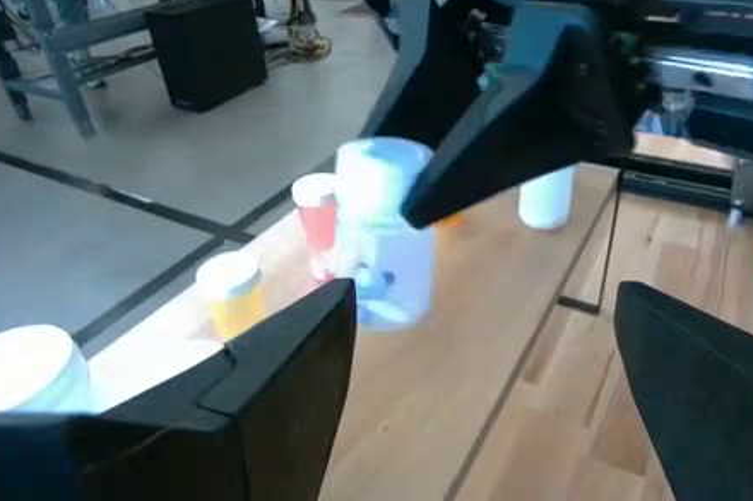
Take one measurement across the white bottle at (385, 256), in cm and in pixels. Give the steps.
Real size: about 6.5 cm
Edges: (385, 137), (385, 329)
Size in pixels = 329 - 137 = 192 px
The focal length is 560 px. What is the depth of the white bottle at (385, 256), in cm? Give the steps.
Depth = focal length * real size / size in pixels = 560 * 6.5 / 192 = 19.0 cm
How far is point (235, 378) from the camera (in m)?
0.066
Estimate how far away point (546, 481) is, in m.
0.375
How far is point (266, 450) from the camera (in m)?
0.063
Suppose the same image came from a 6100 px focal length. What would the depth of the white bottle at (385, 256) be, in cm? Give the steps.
Depth = focal length * real size / size in pixels = 6100 * 6.5 / 192 = 206.5 cm
